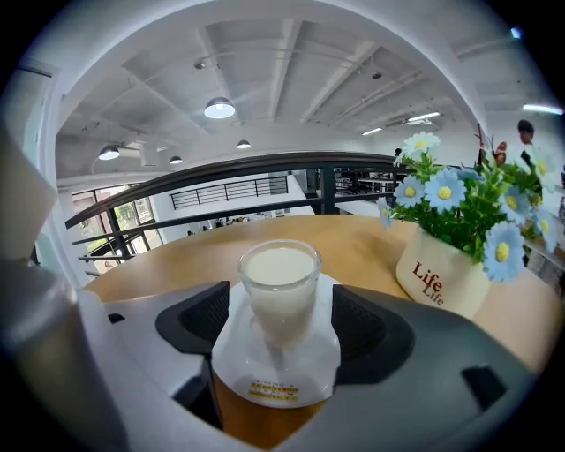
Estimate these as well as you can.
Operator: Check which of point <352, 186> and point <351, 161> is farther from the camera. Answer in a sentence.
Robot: Looking at point <352, 186> and point <351, 161>, the one further back is point <352, 186>.
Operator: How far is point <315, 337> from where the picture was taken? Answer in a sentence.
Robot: The depth at point <315, 337> is 93 mm.
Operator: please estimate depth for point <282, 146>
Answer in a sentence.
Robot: From where the picture was taken, point <282, 146> is about 5214 mm away.
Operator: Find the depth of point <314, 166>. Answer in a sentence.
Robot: The z-distance from the camera to point <314, 166> is 581 mm.
